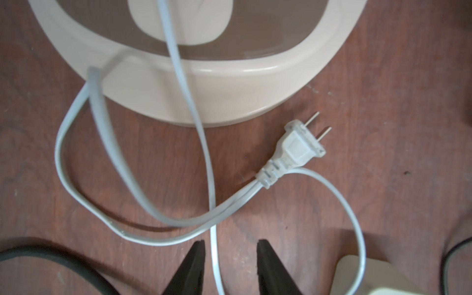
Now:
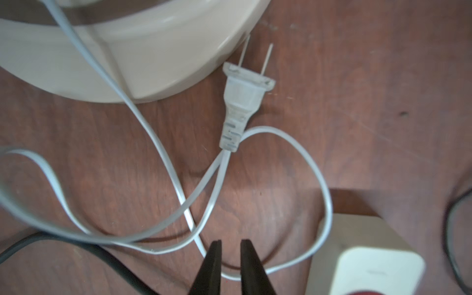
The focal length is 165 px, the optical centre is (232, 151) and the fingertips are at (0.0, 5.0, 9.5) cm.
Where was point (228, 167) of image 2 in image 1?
[255, 194]
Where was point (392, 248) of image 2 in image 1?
[410, 291]
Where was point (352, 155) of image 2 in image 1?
[368, 201]
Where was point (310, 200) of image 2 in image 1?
[330, 239]
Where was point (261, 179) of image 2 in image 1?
[289, 214]
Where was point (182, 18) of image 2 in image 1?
[258, 72]
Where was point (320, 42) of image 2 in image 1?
[348, 108]
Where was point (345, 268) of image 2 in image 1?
out of view
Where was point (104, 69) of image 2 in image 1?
[191, 97]
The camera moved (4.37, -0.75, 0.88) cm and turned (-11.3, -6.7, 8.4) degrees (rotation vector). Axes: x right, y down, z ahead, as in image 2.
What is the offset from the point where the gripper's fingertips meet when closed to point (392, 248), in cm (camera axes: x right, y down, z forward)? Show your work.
Same point in image 1: (410, 291)
Lens distortion: small
With the camera's turn undone = (410, 291) rotated by (11.3, 6.7, -8.4) degrees = (447, 230)
Parallax in x = 447 - 392 = 55 px
Pixels from centre = 447 - 232 = 215 px
Depth = (focal length * move right - pixels from centre * move ahead) / parallax = (165 * 4.37 - 215 * 0.88) / 55 = (721.05 - 189.2) / 55 = 531.85 / 55 = 9.7 cm
Right of the camera ~ 9.4 cm
Down from the camera ~ 5.3 cm
Offset = (right, down, depth) - fingertips = (9.4, 5.3, 9.7) - (0.0, 5.0, 9.5) = (9.4, 0.3, 0.2) cm
Is that point where the fingertips would close? no
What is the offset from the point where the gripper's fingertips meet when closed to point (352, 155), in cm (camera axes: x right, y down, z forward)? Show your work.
Same point in image 1: (368, 201)
Lens distortion: small
With the camera's turn undone = (368, 201) rotated by (11.3, 6.7, -8.4) degrees = (403, 148)
Parallax in x = 403 - 352 = 51 px
Pixels from centre = 403 - 232 = 171 px
Depth = (focal length * move right - pixels from centre * move ahead) / parallax = (165 * 4.37 - 171 * 0.88) / 51 = (721.05 - 150.48) / 51 = 570.57 / 51 = 11.2 cm
Right of the camera = (x - centre x) * depth / focal length = (352 - 232) * 11.2 / 165 = 8.1 cm
Down from the camera = (y - centre y) * depth / focal length = (155 - 151) * 11.2 / 165 = 0.3 cm
Offset = (right, down, depth) - fingertips = (8.1, 0.3, 11.2) - (0.0, 5.0, 9.5) = (8.1, -4.7, 1.7) cm
Is that point where the fingertips would close? no
